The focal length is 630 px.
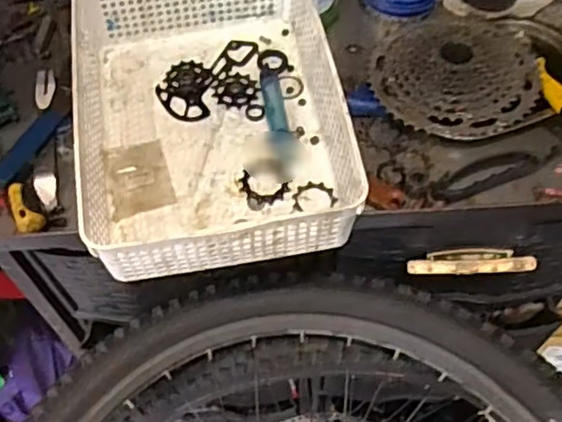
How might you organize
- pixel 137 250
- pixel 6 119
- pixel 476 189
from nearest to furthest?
pixel 137 250 → pixel 476 189 → pixel 6 119

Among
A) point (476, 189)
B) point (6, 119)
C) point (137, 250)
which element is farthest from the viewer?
point (6, 119)

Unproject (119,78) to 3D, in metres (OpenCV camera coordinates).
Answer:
(-0.181, -0.149, 0.701)

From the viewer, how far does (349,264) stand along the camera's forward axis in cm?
76.7

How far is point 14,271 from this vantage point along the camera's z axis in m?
0.718

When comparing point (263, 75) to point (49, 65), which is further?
point (49, 65)

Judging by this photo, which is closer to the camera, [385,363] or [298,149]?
[298,149]

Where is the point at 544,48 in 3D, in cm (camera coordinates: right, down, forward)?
(29.2, -18.0, 73.0)

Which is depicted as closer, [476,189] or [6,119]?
[476,189]

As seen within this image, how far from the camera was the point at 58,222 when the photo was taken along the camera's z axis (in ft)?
2.102

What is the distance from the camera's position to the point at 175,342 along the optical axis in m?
0.704

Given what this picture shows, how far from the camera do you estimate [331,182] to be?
0.624m

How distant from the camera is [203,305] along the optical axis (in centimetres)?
71.8

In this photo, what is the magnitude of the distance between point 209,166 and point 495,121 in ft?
0.965

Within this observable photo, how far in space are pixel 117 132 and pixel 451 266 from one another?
0.398 meters

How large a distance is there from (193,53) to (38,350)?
760 millimetres

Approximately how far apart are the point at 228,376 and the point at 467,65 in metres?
0.441

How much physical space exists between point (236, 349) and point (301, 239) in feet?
0.838

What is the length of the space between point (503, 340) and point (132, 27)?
1.748 ft

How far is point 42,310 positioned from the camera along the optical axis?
82.3 cm

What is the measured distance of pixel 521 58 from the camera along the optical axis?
2.317 ft

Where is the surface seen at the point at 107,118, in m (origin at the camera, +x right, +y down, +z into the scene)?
(-0.186, -0.099, 0.666)

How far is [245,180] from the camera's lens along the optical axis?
63.2cm
